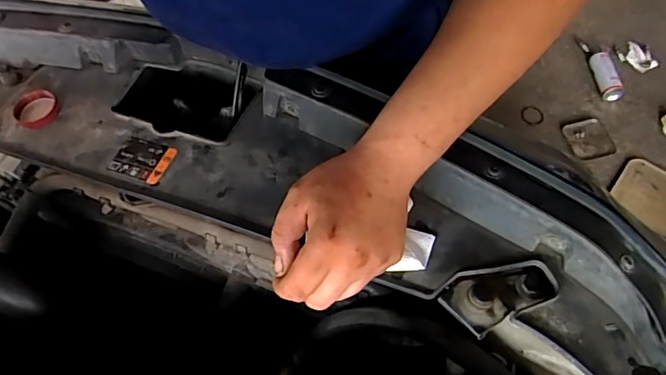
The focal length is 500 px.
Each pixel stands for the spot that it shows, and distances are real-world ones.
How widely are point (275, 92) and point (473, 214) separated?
9.08 inches

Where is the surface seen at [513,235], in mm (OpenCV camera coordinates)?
(158, 42, 432)

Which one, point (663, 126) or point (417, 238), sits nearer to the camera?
point (417, 238)

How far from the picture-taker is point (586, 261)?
1.310 feet

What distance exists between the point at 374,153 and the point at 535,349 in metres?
0.209

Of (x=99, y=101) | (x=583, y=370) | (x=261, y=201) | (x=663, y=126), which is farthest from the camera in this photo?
(x=663, y=126)

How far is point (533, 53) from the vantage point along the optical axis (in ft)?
1.304

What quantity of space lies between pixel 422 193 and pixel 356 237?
0.388ft

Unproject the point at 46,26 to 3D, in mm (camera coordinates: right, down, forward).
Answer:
(-322, -181, 570)

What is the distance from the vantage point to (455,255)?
0.441 metres

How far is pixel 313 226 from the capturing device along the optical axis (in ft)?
1.262

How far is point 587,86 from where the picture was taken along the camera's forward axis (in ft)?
5.154

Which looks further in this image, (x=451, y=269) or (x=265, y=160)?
(x=265, y=160)

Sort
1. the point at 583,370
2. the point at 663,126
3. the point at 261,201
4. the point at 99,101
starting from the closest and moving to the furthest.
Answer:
the point at 583,370, the point at 261,201, the point at 99,101, the point at 663,126

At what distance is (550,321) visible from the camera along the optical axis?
15.61 inches

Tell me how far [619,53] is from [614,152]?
45.5 centimetres

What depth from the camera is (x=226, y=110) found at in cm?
54.9

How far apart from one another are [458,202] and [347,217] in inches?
5.13

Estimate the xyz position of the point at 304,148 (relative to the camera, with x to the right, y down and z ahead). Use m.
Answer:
(-0.029, -0.040, 0.505)

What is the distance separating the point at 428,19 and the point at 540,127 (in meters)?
1.072

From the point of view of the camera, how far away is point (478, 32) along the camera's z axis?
1.269ft

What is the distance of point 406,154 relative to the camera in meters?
0.407
